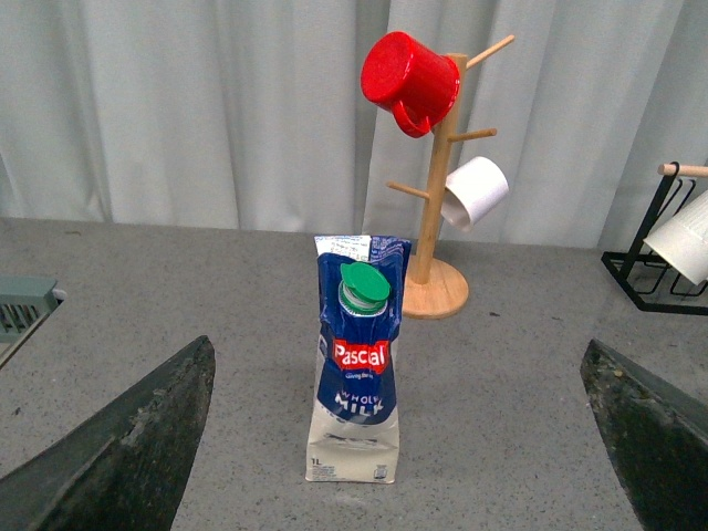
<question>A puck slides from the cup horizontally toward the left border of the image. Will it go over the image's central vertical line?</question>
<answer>yes</answer>
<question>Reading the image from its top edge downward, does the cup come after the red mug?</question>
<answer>yes</answer>
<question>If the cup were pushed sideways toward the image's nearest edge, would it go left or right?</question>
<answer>right</answer>
